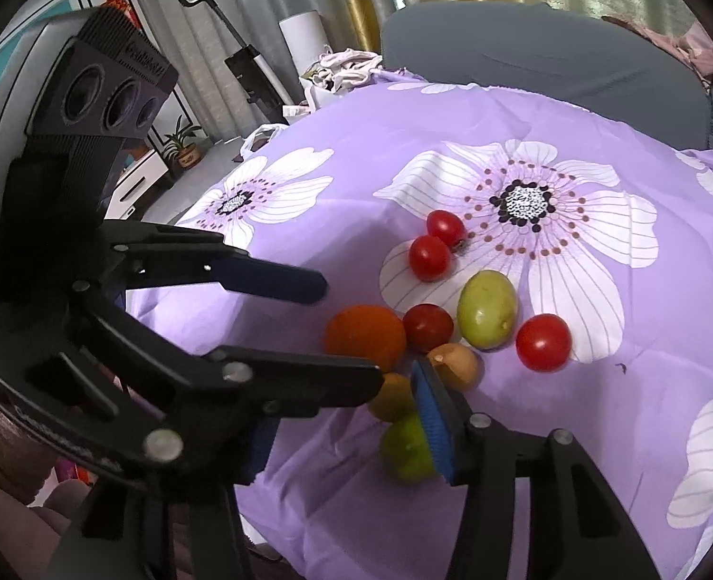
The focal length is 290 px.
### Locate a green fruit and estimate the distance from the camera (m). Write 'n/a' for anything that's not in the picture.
(404, 450), 0.10 m

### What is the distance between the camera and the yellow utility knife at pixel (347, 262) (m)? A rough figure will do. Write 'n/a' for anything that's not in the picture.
n/a

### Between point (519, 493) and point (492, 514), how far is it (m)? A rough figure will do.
0.08 m

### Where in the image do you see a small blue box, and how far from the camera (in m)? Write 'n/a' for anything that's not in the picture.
n/a

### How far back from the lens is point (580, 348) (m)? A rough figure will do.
0.13 m

